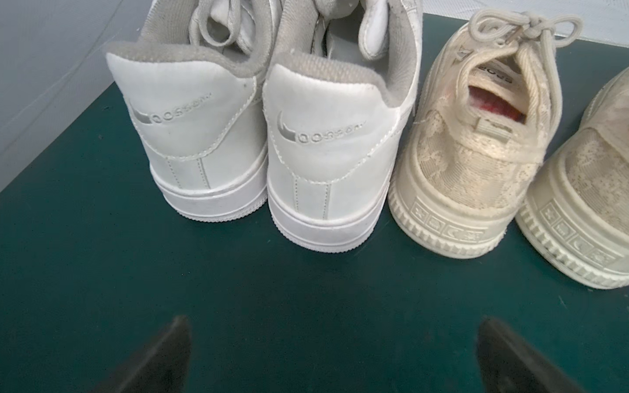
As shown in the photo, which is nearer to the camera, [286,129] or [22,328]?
[286,129]

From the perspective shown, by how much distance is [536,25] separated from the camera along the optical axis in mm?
148

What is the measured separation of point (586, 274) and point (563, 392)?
141 millimetres

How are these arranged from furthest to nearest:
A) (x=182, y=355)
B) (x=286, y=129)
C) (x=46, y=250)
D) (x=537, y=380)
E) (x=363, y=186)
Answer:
(x=46, y=250) → (x=363, y=186) → (x=286, y=129) → (x=182, y=355) → (x=537, y=380)

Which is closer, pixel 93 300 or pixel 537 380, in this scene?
pixel 537 380

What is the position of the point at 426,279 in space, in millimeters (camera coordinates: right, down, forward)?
(68, 46, 175)

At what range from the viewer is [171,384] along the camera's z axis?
9.1 cm

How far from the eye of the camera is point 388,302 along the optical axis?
16.9 centimetres

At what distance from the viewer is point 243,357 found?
15.7 cm

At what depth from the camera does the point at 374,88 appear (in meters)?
0.108

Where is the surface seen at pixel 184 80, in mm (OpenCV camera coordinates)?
(-52, -45, 122)

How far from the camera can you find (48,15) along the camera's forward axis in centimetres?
26.9

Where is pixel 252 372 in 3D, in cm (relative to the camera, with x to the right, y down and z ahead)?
(-2.9, 8.0, 15.4)

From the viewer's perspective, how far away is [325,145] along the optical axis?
123mm

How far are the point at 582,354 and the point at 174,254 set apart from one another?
234mm

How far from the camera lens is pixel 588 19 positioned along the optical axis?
12.06 inches

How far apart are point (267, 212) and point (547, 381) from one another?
0.529 feet

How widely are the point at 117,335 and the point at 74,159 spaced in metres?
0.138

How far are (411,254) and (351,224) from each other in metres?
0.047

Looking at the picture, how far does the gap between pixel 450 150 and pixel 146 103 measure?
0.142m

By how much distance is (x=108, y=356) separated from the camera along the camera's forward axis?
160 mm

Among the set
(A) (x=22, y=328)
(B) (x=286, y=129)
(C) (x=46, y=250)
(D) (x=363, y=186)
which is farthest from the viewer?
(C) (x=46, y=250)
